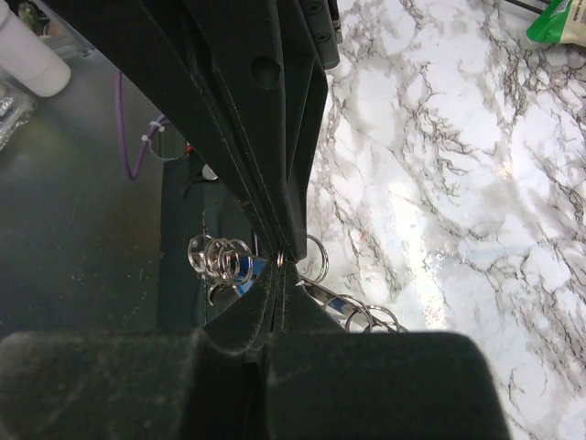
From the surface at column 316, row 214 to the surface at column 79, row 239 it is 337 mm.
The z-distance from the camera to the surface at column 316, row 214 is 427 mm.
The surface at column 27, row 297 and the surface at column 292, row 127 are 520 mm apart.
